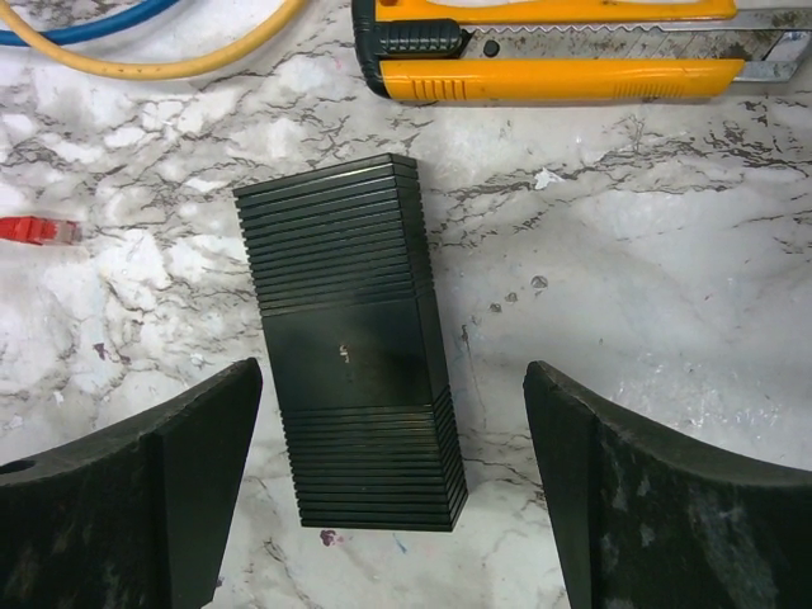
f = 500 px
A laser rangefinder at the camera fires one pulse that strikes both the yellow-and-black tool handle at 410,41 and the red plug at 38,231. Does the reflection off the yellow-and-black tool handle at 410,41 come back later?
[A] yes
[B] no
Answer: [B]
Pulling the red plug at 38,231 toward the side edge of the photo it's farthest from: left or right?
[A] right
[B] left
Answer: [A]
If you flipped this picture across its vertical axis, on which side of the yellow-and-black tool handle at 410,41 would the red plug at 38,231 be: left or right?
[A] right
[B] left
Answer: [A]
